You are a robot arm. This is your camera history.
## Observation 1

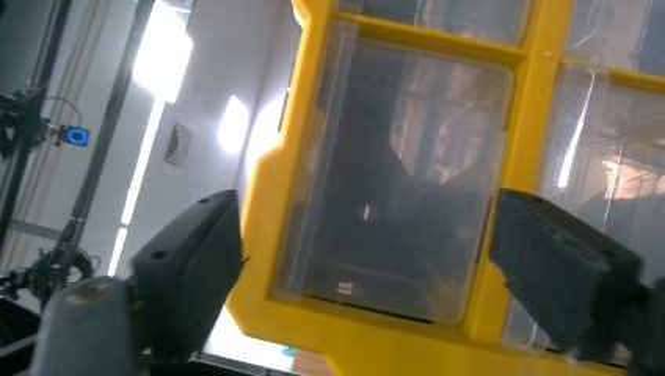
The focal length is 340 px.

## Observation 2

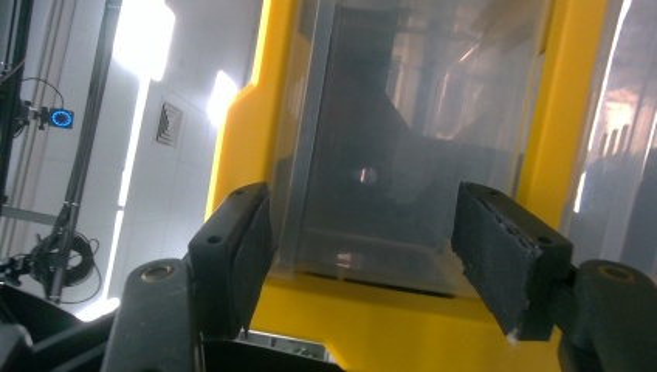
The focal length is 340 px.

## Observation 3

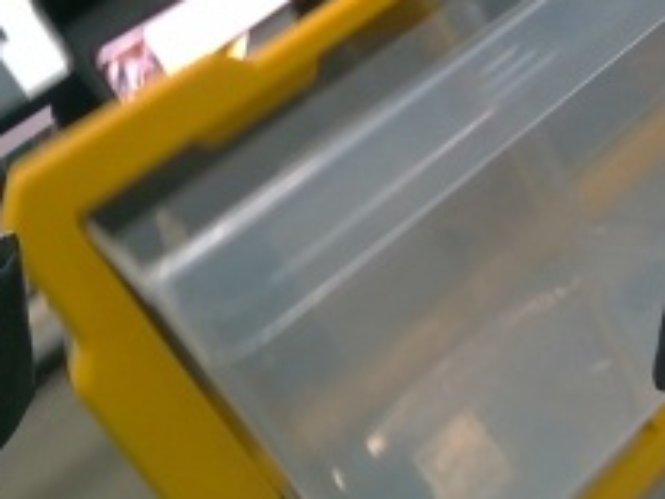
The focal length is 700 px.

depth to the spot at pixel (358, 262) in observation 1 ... 6 in
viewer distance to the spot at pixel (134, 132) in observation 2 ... 94 in
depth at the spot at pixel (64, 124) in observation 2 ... 49 in
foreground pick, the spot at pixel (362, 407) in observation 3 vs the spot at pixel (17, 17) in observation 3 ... the spot at pixel (362, 407) in observation 3
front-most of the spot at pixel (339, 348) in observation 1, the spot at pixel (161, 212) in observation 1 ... the spot at pixel (339, 348) in observation 1
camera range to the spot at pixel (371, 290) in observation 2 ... 4 in
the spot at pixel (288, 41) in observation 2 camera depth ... 4 in
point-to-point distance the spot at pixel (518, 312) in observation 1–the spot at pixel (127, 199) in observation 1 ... 108 in
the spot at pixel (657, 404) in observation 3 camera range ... 10 in
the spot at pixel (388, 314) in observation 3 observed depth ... 8 in
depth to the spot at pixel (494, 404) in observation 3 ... 9 in
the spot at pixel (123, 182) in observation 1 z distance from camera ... 92 in
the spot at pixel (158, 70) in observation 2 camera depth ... 100 in
